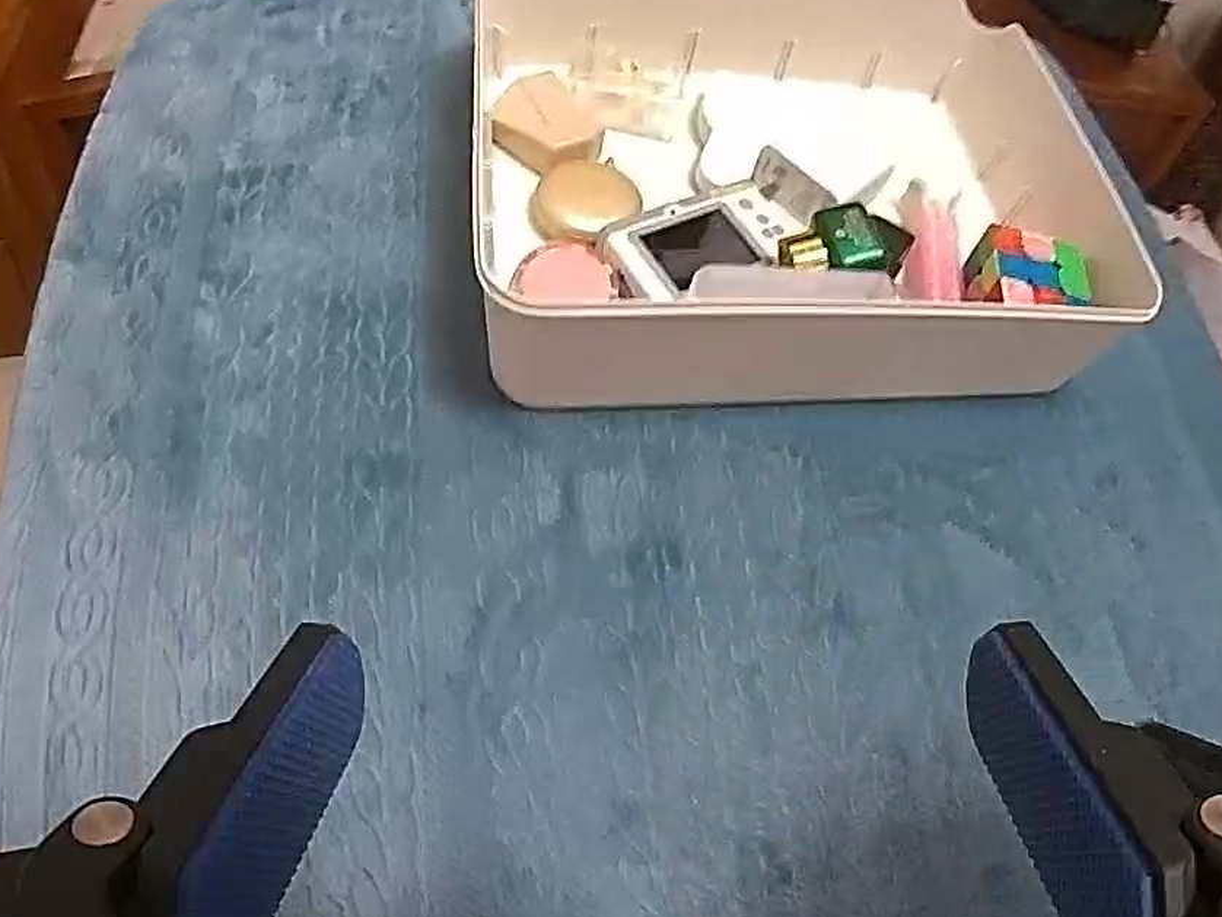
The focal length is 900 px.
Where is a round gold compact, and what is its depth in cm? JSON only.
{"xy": [584, 194], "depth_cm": 41.4}
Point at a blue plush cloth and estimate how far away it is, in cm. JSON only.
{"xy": [665, 891], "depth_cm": 27.8}
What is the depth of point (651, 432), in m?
0.373
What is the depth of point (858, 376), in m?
0.373
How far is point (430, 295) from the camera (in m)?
0.389
